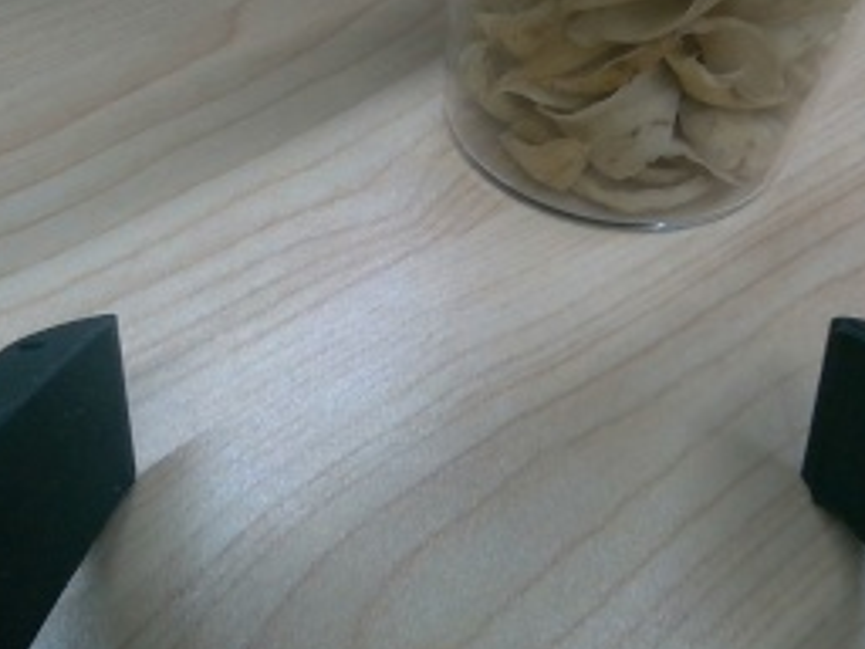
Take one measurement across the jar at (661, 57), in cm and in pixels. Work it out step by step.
True span ≈ 6.5 cm
Edges: (451, 57), (822, 57)
Span in the image = 822 - 451 = 371 px
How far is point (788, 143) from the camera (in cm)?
14.1
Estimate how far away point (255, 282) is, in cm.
13.8
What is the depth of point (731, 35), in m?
0.114
